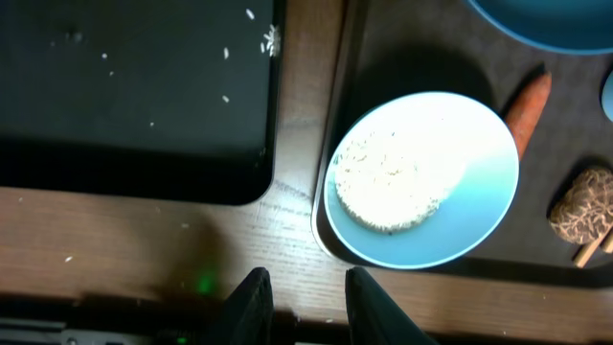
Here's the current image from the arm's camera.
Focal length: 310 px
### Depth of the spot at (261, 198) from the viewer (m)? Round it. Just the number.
0.25

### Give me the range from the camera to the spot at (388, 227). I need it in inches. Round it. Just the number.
9

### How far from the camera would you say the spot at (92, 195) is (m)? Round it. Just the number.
0.24

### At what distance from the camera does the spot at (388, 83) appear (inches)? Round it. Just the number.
8

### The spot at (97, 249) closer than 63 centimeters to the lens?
yes

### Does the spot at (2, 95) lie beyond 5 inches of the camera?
yes

